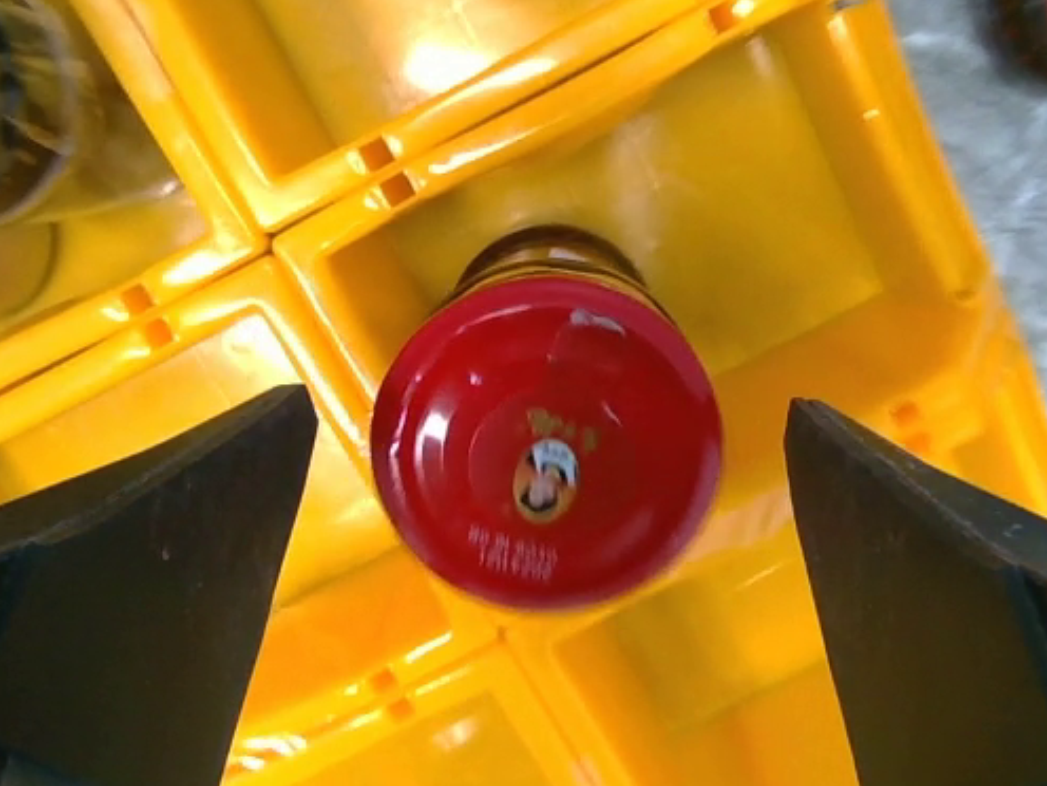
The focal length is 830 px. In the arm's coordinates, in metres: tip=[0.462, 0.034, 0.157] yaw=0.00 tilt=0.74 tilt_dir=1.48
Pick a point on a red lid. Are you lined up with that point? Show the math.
Red lid: pixel (545, 434)
Spot straight below the gripper: (549, 412)
Gap right in the picture ≈ -0.001 m
Gap up in the picture ≈ -0.004 m
Picture right, in the arm's axes = (cos(yaw), sin(yaw)) = (cos(0.00), sin(0.00)) = (1.000, 0.000)
Picture up, in the arm's axes = (-sin(yaw), cos(yaw)) = (0.000, 1.000)
Move = gap right · picture right + gap up · picture up = -0.001 · (1.000, 0.000) + (-0.004) · (0.000, 1.000) = (-0.001, -0.004) m
New position = tip + move = (0.462, 0.034) + (-0.001, -0.004) = (0.461, 0.030) m
Length of the move = √((-0.001)² + (-0.004)²) = 0.004 m
Lined up (within 0.02 m)? 0.004 < 0.02, so yes
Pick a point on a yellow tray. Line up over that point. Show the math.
Yellow tray: pixel (292, 53)
Spot straight below the gripper: (549, 412)
Gap right in the picture ≈ -0.078 m
Gap up in the picture ≈ 0.083 m
Picture right, in the arm's axes = (cos(yaw), sin(yaw)) = (cos(0.00), sin(0.00)) = (1.000, 0.000)
Picture up, in the arm's axes = (-sin(yaw), cos(yaw)) = (0.000, 1.000)
Move = gap right · picture right + gap up · picture up = -0.078 · (1.000, 0.000) + 0.083 · (0.000, 1.000) = (-0.078, 0.083) m
New position = tip + move = (0.462, 0.034) + (-0.078, 0.083) = (0.384, 0.117) m
Length of the move = √((-0.078)² + 0.083²) = 0.114 m
Lined up already (within 0.02 m)? 0.114 ≥ 0.02, so no
